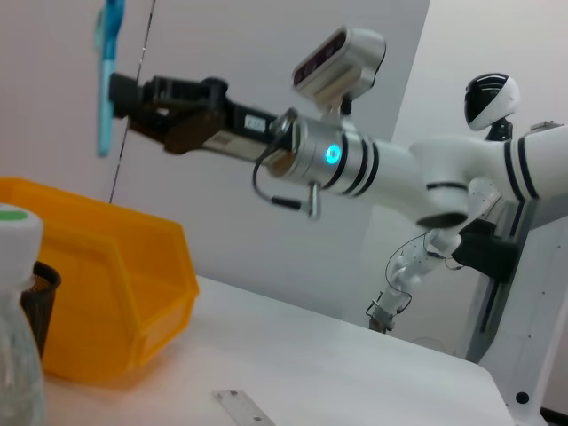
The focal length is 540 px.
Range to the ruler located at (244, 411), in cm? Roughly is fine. The ruler located at (244, 411) sits about 45 centimetres away.
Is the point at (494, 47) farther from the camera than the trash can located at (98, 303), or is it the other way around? The point at (494, 47) is the farther one.
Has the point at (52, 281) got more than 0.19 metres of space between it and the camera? yes
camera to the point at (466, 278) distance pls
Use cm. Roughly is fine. 232 centimetres from the camera.
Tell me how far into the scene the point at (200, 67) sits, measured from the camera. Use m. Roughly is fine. 0.80 metres, roughly.
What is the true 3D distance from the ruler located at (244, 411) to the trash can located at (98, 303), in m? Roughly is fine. I get 0.15 metres.
